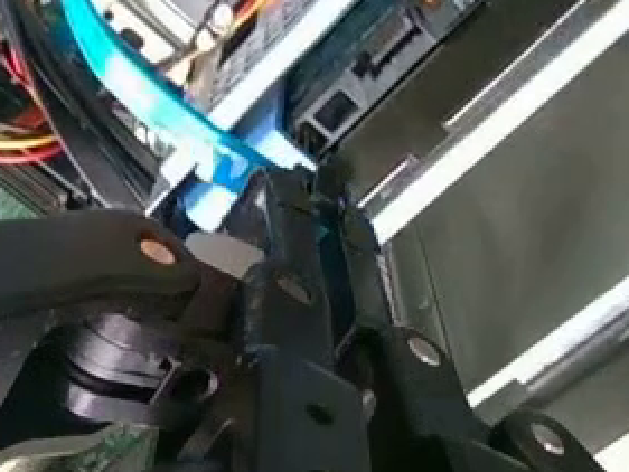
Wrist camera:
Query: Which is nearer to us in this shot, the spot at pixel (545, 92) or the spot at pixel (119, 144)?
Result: The spot at pixel (545, 92)
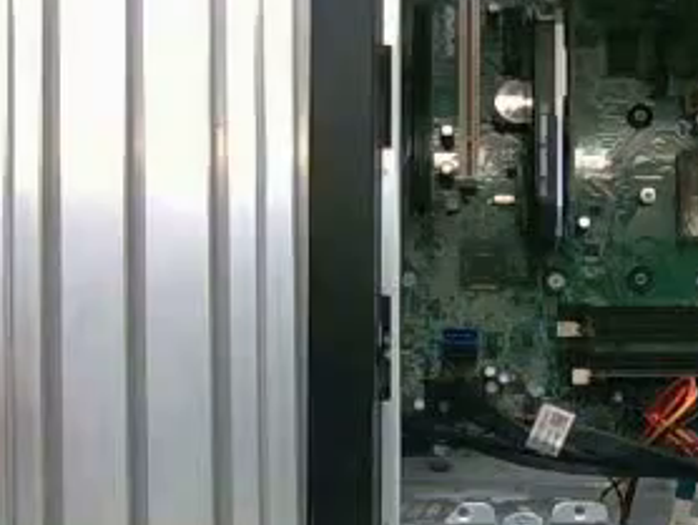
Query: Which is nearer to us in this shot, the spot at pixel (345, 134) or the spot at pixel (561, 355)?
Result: The spot at pixel (345, 134)
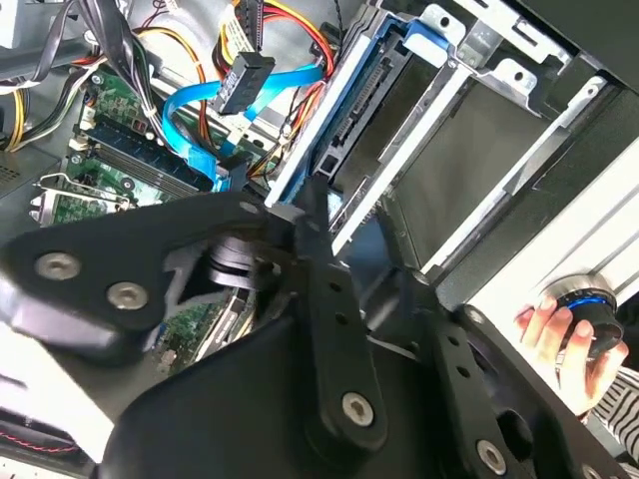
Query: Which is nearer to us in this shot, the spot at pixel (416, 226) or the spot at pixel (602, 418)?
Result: The spot at pixel (416, 226)
